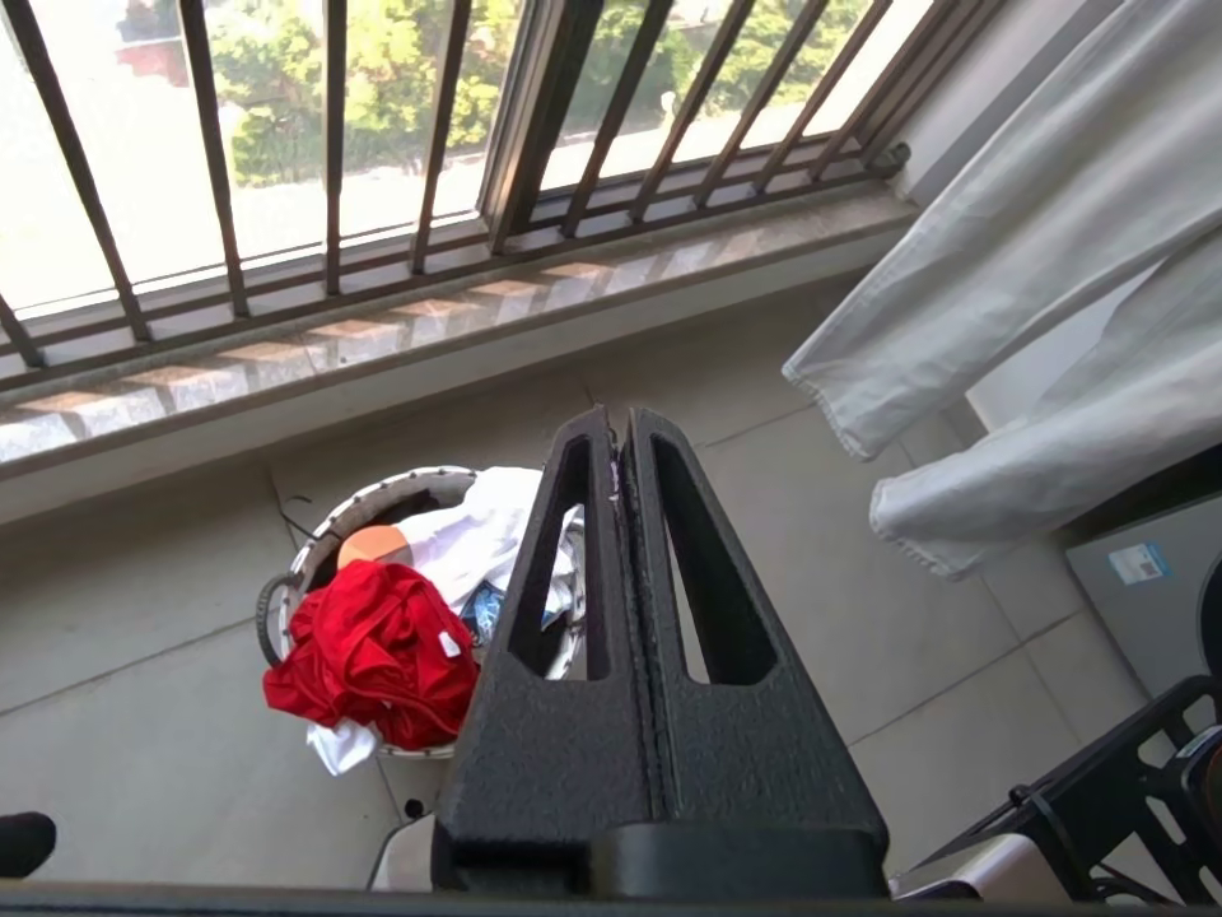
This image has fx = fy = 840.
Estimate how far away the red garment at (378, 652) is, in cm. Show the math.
Actual size: about 18.4 cm
Edge pixels: (356, 720), (407, 567)
Size in the image = sqrt((407 - 356)^2 + (720 - 567)^2) = 161 px
Depth = focal length * actual size / size in the image = 840 * 18.4 / 161 = 96.0 cm
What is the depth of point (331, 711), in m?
0.96
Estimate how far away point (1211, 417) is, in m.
0.71
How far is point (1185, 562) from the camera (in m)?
1.48
